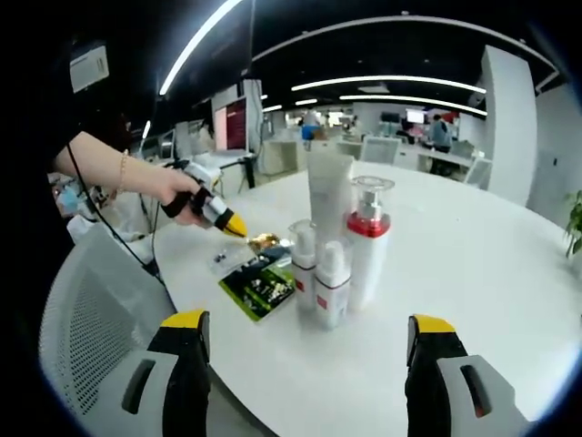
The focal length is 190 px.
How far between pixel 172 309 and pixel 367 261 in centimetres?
29.6

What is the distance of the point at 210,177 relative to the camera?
32.7cm

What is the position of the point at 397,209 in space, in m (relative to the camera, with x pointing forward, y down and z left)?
(0.487, -0.045, -0.266)

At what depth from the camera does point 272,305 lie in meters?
0.243

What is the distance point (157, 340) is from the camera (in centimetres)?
6.1

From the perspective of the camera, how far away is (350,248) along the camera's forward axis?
176 millimetres

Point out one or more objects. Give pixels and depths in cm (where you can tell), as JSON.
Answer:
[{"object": "tall white tube", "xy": [330, 196], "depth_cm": 19.3}, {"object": "white table", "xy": [473, 273]}, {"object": "grey mesh chair", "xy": [82, 309]}, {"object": "red band", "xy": [367, 224]}]

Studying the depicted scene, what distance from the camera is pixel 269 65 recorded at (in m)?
3.168

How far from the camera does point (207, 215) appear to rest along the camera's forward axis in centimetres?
30.9

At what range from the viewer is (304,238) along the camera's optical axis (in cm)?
18.5

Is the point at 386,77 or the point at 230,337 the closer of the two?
the point at 230,337

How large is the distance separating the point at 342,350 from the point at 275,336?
80mm

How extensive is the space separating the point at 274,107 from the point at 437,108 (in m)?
4.472

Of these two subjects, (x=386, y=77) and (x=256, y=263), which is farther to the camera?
(x=386, y=77)

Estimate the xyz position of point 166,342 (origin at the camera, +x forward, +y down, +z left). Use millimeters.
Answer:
(61, 55, 64)

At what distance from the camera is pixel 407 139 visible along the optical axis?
10.854 feet

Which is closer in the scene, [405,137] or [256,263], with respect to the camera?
[256,263]

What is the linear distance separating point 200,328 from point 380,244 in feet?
0.534
